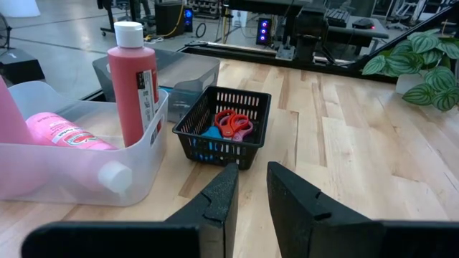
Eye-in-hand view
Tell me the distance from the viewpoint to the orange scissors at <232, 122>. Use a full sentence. The estimated depth of the orange scissors at <232, 122> from the camera is 379 millimetres.
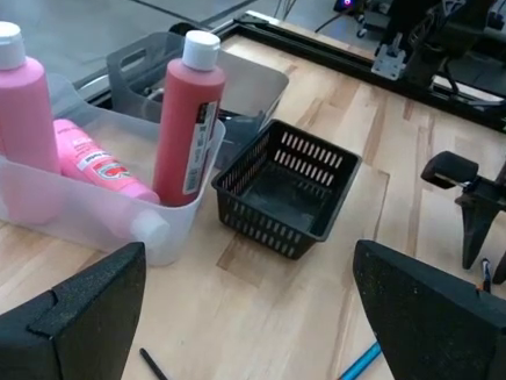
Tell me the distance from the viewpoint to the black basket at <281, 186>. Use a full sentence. The estimated depth of the black basket at <281, 186> from the camera is 431 millimetres.
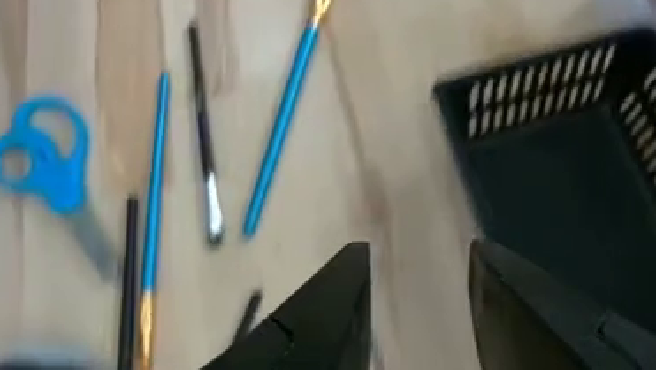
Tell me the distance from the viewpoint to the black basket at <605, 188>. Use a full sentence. The estimated depth of the black basket at <605, 188> from the camera is 302 millimetres.
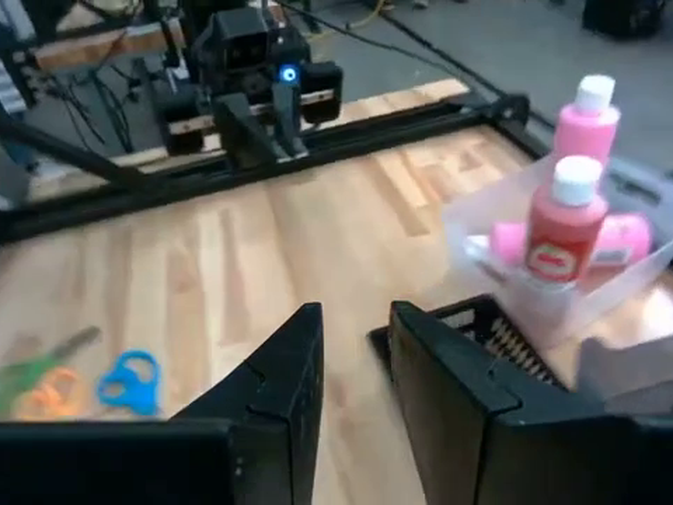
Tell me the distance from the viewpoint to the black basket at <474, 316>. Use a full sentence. The estimated depth of the black basket at <474, 316> from the camera is 377 millimetres.
